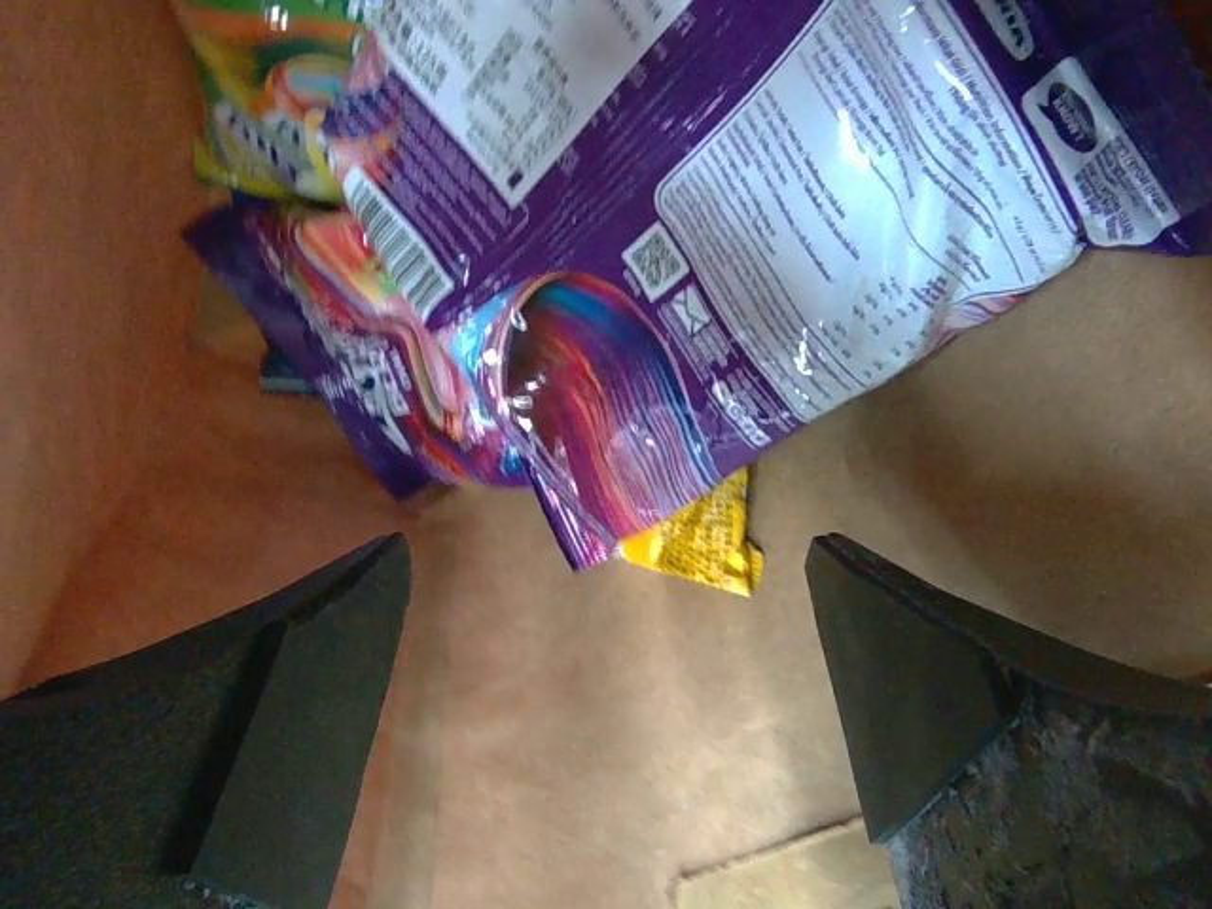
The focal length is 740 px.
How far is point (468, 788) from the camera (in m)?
0.306
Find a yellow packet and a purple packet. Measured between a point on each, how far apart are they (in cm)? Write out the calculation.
Yellow packet: pixel (695, 540), depth ≈ 19.9 cm
Purple packet: pixel (625, 379), depth ≈ 18.2 cm
Difference across the image ≈ 4.5 cm
Depth difference = 19.9 - 18.2 = 1.7 cm
Distance = √(difference across the image² + depth difference²) = √(4.5² + 1.7²) = 4.8 cm
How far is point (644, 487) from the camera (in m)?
0.193
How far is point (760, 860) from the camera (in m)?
0.187
